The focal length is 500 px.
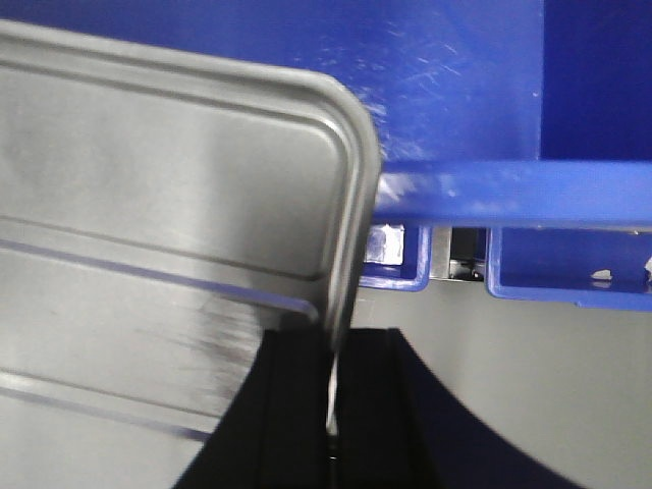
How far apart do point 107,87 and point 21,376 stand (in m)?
0.09

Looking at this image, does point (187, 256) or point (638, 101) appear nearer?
point (187, 256)

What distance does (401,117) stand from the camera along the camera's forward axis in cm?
29.5

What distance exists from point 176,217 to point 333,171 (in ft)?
0.14

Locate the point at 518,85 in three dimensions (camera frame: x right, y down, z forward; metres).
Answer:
(0.113, -0.083, 0.296)

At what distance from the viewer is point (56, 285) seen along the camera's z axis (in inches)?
5.34

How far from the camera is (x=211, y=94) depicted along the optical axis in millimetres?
118

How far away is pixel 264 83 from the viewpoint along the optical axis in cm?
11.2

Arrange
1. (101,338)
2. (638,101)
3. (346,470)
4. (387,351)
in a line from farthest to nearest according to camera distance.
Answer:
1. (638,101)
2. (101,338)
3. (387,351)
4. (346,470)

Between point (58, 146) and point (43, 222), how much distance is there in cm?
2.1

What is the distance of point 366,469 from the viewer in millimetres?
71

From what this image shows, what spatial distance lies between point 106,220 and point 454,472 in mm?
103

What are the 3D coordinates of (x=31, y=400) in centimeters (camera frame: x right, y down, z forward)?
(-8.4, 5.0, 14.5)

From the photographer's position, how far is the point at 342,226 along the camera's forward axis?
117mm

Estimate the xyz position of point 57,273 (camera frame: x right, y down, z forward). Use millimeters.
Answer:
(-71, 12, 135)

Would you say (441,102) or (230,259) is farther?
(441,102)

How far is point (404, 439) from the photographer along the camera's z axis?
0.08m

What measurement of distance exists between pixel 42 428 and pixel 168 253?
0.07 meters

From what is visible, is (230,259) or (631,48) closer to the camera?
(230,259)

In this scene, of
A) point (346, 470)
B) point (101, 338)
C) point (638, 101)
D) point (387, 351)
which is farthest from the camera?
point (638, 101)

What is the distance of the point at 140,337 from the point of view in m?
0.14

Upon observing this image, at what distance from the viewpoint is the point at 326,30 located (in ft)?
0.99
